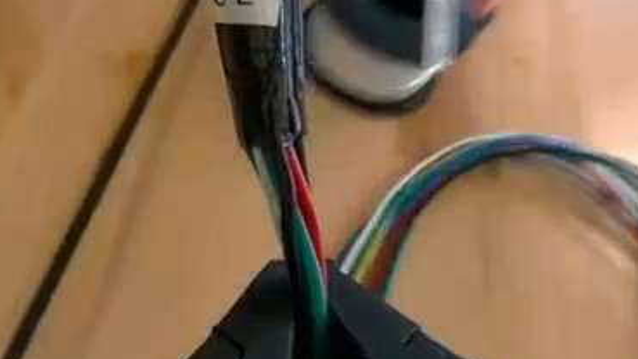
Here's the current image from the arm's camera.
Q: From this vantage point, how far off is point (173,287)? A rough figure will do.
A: 7 in
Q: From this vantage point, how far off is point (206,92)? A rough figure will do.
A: 8 in
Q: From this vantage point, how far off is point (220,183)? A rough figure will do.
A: 7 in
